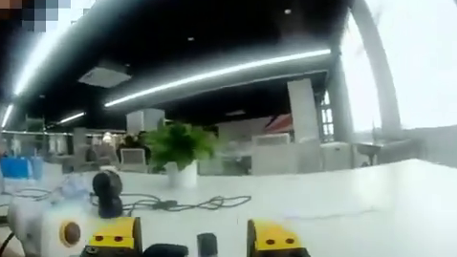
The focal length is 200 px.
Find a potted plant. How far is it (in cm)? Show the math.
Pixel: (178, 145)
Edge pixels: (151, 155), (212, 155)
Size in pixels = 212 − 151 = 61 px
Real size ≈ 27.3 cm
Depth = focal length × real size / size in pixels = 200 × 27.3 / 61 = 89.5 cm
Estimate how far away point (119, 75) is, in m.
3.805
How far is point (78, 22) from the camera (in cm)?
220.1
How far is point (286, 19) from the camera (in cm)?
255.8
